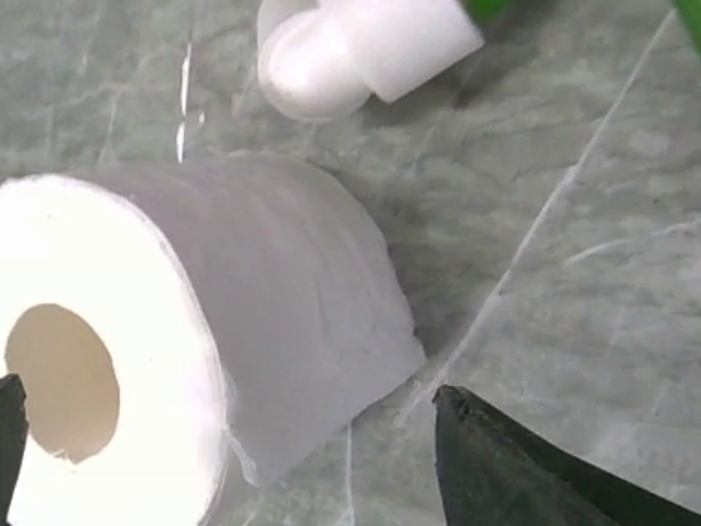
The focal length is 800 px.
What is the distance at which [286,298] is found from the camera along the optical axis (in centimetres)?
19.9

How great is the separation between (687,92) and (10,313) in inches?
7.18

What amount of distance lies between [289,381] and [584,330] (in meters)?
0.094

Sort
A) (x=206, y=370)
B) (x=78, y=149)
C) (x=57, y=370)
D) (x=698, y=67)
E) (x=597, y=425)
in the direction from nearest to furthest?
(x=206, y=370)
(x=57, y=370)
(x=698, y=67)
(x=597, y=425)
(x=78, y=149)

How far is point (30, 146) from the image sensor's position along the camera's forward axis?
0.320 metres

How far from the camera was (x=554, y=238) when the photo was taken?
0.778 ft

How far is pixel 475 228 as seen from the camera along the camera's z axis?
0.247m

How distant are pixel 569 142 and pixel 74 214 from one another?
0.136 m

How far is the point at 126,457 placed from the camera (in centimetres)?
18.5

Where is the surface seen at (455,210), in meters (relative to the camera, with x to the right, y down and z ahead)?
(0.031, -0.016, 0.248)

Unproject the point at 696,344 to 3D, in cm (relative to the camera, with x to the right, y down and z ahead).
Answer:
(9.2, 2.2, 22.6)

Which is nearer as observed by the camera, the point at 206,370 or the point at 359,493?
the point at 206,370

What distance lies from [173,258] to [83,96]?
16.1 centimetres

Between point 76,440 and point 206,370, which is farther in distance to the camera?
point 76,440

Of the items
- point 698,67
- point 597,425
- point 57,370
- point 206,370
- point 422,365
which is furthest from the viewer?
point 422,365

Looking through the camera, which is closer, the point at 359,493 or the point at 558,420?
the point at 558,420

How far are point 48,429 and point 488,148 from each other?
0.147m

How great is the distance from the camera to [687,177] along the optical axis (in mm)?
220

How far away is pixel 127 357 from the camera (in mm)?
179

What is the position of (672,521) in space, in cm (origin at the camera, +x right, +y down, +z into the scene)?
(3.3, 2.7, 8.6)

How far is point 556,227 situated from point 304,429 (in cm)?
9.5

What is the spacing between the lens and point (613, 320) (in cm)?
23.4

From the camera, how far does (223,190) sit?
206mm
